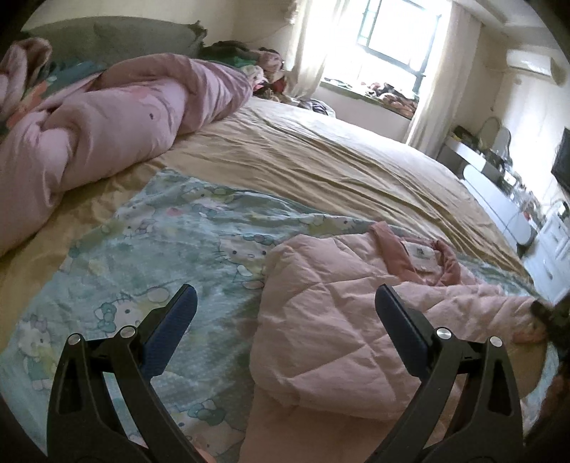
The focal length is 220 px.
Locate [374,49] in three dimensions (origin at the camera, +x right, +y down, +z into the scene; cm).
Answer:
(127.8, -253.7, 216.1)

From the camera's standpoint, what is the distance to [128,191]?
0.384 metres

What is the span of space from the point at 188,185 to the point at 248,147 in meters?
0.289

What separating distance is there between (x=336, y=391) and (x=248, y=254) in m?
0.242

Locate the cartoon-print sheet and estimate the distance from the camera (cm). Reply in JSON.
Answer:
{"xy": [171, 249], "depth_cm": 31.2}

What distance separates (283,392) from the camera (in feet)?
0.504

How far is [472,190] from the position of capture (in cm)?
157.3

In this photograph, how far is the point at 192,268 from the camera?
300mm

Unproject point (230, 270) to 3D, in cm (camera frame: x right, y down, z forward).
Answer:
(-8.0, 6.4, 31.3)

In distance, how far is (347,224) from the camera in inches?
16.55

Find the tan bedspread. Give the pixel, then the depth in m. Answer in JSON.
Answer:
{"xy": [320, 160], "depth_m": 0.695}

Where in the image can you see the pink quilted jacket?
(342, 321)

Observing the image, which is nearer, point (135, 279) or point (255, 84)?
point (135, 279)

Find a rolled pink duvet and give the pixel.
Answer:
(106, 118)

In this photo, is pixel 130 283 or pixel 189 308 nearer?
pixel 189 308

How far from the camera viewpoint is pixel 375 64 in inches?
90.34

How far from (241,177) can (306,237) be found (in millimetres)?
272

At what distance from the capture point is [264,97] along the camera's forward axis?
156.7 centimetres

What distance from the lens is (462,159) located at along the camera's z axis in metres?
1.897

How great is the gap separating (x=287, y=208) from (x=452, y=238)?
0.502 metres
